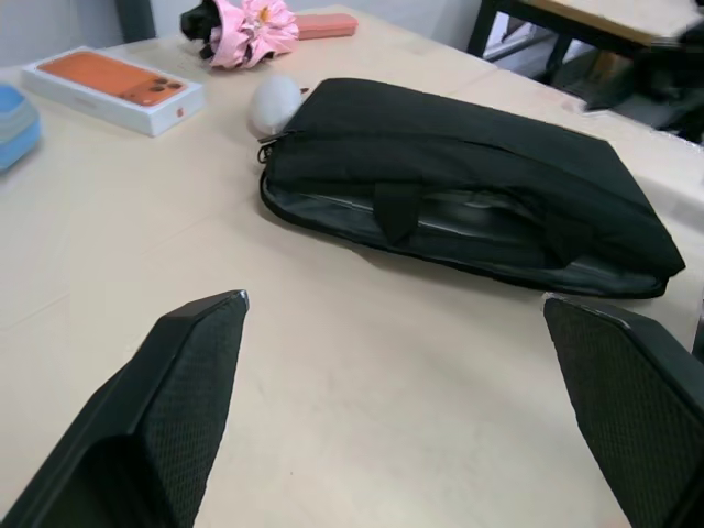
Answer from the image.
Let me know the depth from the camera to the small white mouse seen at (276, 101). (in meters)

0.47m.

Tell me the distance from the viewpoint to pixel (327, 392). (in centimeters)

27cm.

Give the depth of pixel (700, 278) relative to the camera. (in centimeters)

38cm.

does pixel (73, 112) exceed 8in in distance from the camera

Yes.

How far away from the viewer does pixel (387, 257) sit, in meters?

0.37m.

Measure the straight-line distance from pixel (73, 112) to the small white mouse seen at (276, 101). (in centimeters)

25cm.

